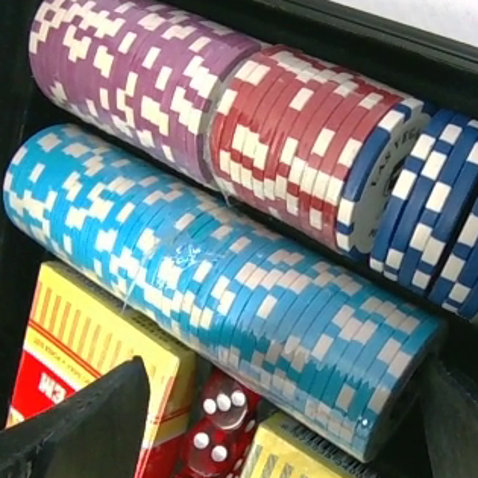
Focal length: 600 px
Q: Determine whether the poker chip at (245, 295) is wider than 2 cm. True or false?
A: true
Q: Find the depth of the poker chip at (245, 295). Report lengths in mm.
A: 144 mm, roughly.
